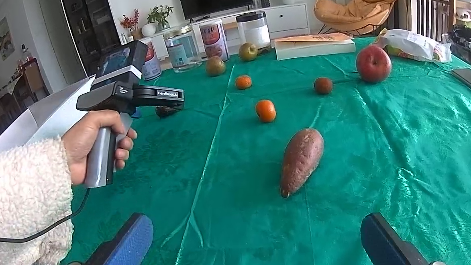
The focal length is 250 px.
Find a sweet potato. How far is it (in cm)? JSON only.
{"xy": [302, 160], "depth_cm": 24.2}
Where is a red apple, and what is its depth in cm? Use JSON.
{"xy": [373, 64], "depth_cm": 38.4}
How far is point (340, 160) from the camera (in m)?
0.273
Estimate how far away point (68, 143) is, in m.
0.219
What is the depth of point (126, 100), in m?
0.277
